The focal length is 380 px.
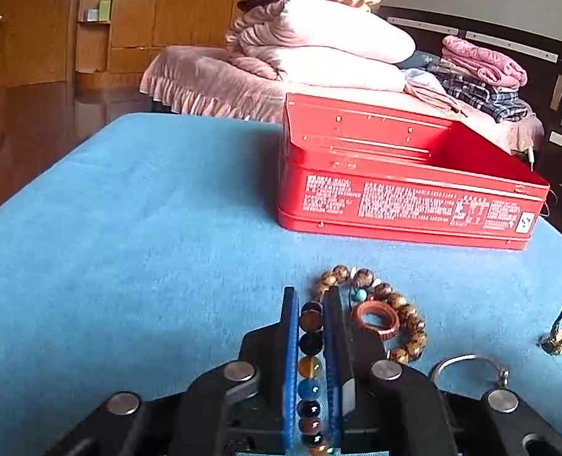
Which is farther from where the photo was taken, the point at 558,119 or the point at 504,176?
the point at 558,119

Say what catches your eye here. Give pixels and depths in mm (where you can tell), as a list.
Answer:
- brown wooden-bead bracelet [399, 314]
- metal hoop [470, 369]
- blue table cloth [96, 243]: 247 mm

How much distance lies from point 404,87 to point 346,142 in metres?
1.198

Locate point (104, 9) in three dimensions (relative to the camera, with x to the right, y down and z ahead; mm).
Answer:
(-1619, -1895, 2683)

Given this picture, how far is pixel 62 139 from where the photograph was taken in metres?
1.884

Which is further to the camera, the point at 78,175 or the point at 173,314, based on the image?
the point at 78,175

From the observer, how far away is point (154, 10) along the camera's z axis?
2849mm

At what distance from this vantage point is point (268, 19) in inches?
47.53

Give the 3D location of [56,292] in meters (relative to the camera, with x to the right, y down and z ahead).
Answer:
(-0.136, 0.041, 0.197)

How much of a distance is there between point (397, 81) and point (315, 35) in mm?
482

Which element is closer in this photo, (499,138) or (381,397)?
(381,397)

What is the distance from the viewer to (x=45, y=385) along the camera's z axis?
0.466 ft

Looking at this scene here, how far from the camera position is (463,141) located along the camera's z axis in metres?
0.453

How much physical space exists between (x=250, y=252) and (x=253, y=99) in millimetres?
1038

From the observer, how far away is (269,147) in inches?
18.18

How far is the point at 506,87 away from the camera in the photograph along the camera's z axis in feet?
5.124

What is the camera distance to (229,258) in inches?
10.07

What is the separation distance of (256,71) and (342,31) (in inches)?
13.36
